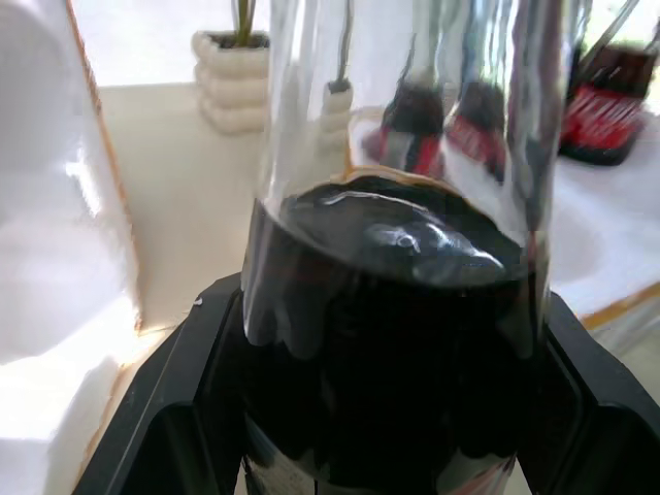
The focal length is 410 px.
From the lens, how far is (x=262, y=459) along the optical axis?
6.6 centimetres

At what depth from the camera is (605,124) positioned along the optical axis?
0.868 ft

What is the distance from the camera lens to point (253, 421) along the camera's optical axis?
6.6 centimetres

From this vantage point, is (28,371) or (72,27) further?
(28,371)

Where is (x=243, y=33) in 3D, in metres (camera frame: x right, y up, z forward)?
(-0.085, 0.217, 0.405)

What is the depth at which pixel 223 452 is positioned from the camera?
0.211ft

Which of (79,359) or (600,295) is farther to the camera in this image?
(79,359)

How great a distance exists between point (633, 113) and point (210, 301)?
0.307 meters

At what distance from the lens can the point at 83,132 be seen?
155 millimetres

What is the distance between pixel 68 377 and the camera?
188 millimetres

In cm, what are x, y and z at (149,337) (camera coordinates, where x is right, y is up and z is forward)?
(-9.4, -4.6, 21.3)

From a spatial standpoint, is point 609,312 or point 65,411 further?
point 65,411

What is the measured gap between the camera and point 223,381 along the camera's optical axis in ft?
0.209

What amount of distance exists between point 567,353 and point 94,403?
192 mm

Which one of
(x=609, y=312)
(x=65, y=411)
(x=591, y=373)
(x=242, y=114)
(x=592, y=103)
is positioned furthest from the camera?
(x=242, y=114)

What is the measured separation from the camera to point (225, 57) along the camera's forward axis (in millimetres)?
377

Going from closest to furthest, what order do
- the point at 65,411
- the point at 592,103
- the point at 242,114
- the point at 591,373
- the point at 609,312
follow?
the point at 591,373 → the point at 609,312 → the point at 65,411 → the point at 592,103 → the point at 242,114

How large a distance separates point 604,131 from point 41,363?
353mm

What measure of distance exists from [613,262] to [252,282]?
0.146 meters

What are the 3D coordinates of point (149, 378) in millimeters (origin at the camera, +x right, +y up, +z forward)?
(-27, -20, 62)

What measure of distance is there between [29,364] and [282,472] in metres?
0.183

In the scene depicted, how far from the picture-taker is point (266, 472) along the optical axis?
6.7 centimetres
